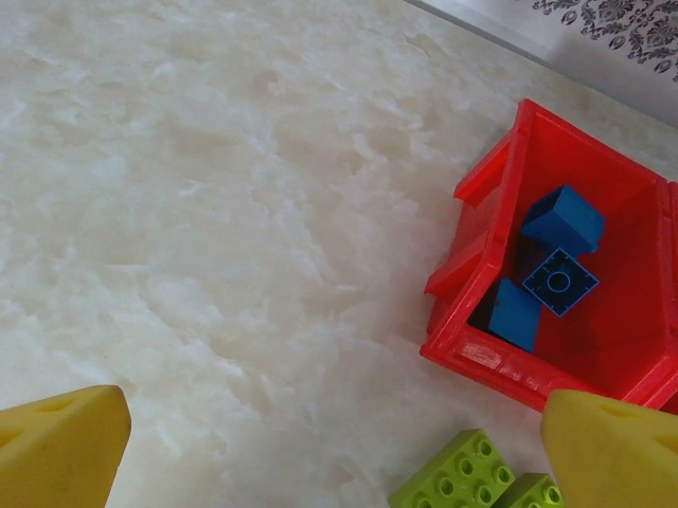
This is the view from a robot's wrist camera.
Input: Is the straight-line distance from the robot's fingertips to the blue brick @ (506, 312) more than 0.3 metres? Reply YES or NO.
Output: NO
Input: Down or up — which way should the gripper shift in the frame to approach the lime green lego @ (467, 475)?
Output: down
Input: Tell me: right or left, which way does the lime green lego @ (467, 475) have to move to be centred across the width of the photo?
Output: left
